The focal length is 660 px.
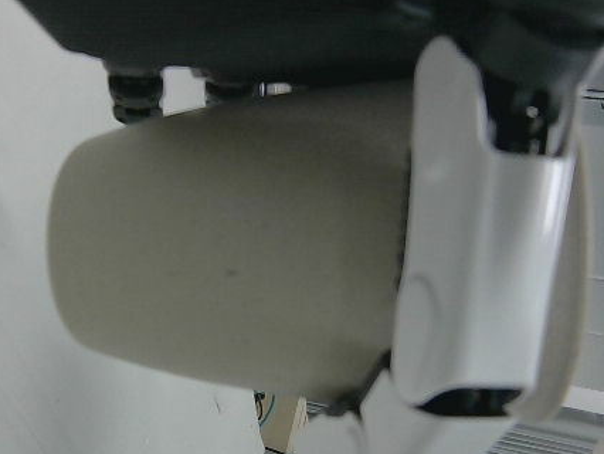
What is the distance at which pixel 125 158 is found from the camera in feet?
0.421

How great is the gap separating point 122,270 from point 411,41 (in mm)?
67

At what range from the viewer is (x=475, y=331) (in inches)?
3.25

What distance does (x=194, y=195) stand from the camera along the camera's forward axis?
0.119 meters

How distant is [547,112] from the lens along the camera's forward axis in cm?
7.8

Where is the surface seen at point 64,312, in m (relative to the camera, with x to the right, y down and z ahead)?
(-0.049, 0.018, 0.131)

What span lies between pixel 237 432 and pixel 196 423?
25.4 centimetres

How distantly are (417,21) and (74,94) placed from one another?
0.400 meters

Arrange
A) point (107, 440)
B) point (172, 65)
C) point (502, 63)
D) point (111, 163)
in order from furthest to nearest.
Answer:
point (107, 440) > point (111, 163) > point (172, 65) > point (502, 63)

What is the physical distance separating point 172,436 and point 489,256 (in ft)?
2.378

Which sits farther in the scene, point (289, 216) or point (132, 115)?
point (132, 115)

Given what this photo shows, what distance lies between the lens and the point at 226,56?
0.092 metres

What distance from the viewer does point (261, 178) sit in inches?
4.53

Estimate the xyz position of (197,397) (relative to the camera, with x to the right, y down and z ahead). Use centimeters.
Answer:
(-13.3, 21.9, 82.3)

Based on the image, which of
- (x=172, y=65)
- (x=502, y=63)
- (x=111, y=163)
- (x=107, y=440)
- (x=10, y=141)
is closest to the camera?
(x=502, y=63)

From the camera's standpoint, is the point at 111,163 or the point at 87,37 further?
the point at 111,163

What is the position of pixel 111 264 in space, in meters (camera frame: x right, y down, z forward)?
(-0.037, 0.007, 0.124)

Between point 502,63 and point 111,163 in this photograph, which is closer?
point 502,63

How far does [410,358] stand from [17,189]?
35.6 centimetres

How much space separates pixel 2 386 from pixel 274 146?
14.10 inches

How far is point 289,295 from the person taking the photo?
0.111 m

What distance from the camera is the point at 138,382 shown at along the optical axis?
61.9 centimetres

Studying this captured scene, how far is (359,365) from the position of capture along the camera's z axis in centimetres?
11.1
